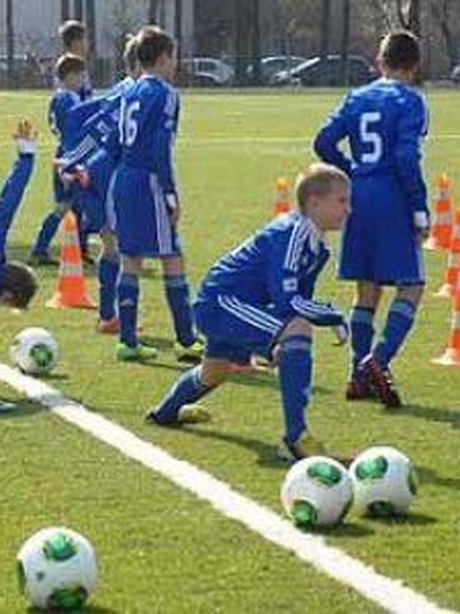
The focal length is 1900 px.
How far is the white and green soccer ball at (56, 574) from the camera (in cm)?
660.2
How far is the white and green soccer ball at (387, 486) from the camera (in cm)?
793.4
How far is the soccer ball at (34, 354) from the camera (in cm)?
1161.7
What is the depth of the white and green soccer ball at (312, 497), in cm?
772.7
